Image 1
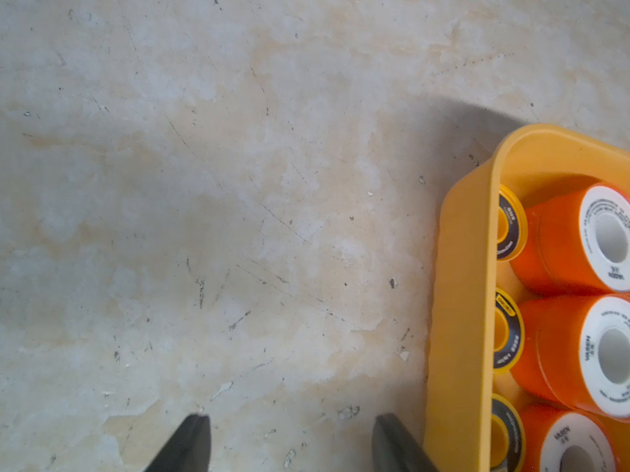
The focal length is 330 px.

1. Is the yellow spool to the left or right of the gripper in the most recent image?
right
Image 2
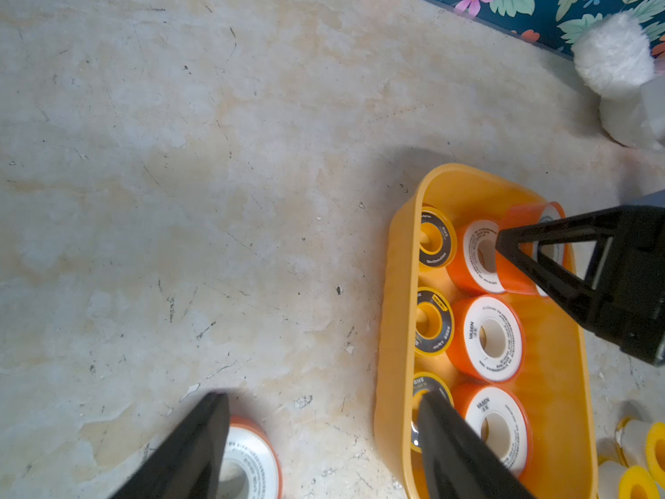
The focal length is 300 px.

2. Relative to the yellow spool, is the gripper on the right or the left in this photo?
left
